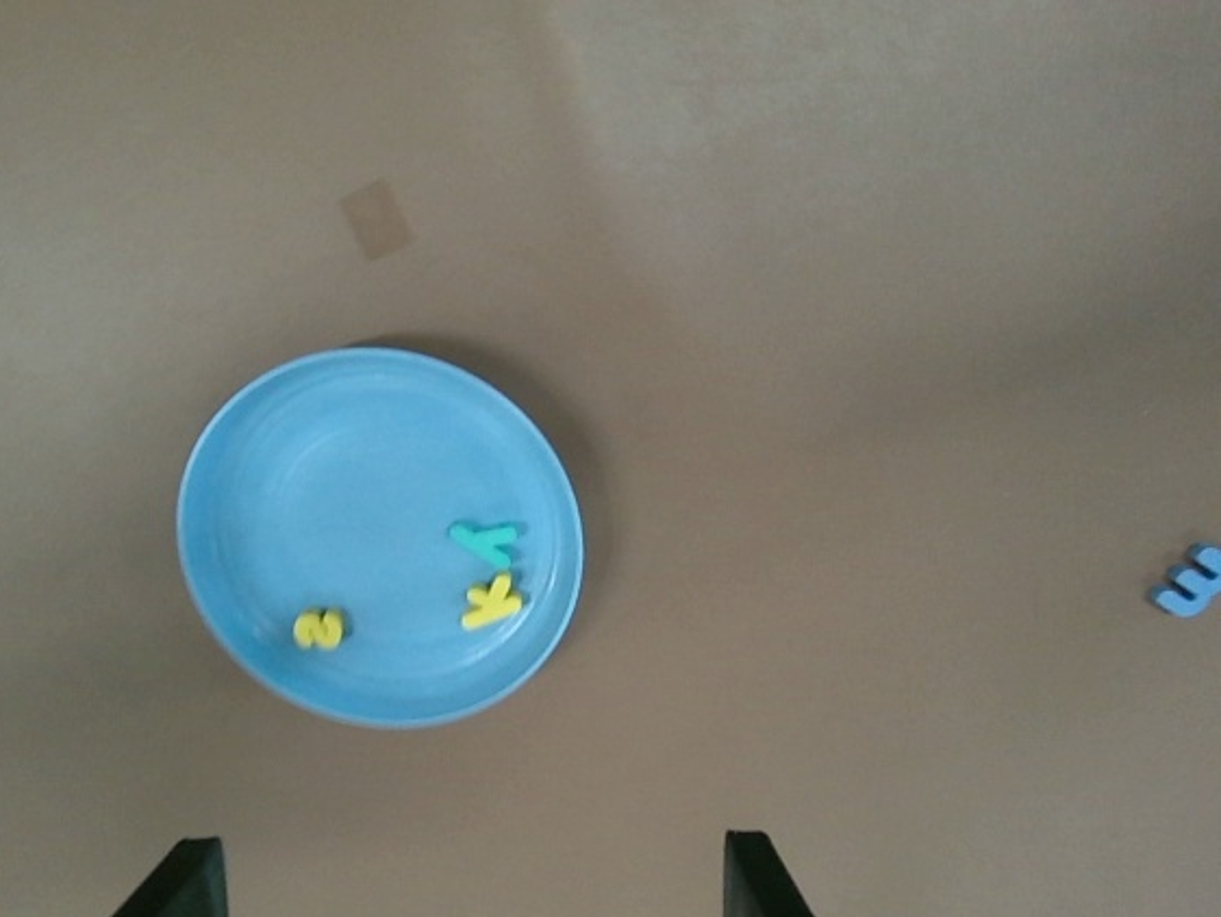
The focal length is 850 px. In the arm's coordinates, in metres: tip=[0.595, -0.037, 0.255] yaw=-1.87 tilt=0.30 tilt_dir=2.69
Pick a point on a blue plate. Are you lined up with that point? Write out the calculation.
Blue plate: pixel (277, 446)
Going straight down, the gripper lands at: (534, 459)
Error right in the picture ≈ -0.126 m
Error up in the picture ≈ 0.006 m
Picture right, in the arm's axes = (cos(yaw), sin(yaw)) = (cos(-1.87), sin(-1.87)) = (-0.295, -0.956)
Picture up, in the arm's axes = (-sin(yaw), cos(yaw)) = (0.956, -0.295)
Move = error right × picture right + error up × picture up = -0.126 × (-0.295, -0.956) + 0.006 × (0.956, -0.295) = (0.043, 0.119) m
Target = tip + move = (0.595, -0.037) + (0.043, 0.119) = (0.638, 0.082) m
Distance to move = √(0.043² + 0.119²) = 0.127 m
Lined up (within 0.02 m)? 0.127 ≥ 0.02, so no
